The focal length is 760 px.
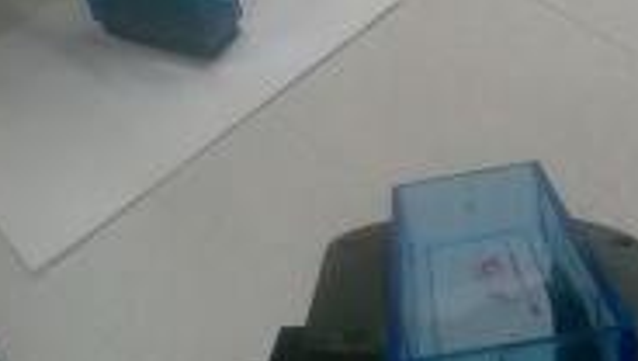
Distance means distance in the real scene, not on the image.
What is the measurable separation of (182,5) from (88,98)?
0.156ft

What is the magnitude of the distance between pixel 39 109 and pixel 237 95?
0.230ft

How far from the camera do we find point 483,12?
0.255 m

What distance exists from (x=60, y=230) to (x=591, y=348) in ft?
0.648

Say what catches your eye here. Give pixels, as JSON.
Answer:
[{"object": "stamp cap", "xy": [504, 314]}]

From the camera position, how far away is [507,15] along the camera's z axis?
0.827 ft

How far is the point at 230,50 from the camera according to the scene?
27.0 centimetres

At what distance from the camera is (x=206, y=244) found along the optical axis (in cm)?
22.3

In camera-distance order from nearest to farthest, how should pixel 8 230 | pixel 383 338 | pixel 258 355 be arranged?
pixel 383 338
pixel 258 355
pixel 8 230

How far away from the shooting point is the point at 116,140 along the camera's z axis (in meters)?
0.256

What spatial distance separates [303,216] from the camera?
0.222 meters

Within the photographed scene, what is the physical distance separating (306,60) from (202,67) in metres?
0.036

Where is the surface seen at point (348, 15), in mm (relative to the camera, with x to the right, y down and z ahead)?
(11, -57, 268)

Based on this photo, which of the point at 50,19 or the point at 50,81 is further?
the point at 50,19

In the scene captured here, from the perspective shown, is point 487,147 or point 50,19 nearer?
point 487,147

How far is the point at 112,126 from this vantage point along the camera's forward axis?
260 mm

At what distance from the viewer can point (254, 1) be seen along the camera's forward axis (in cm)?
28.3

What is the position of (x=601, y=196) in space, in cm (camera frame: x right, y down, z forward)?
(7.9, 0.4, 20.3)
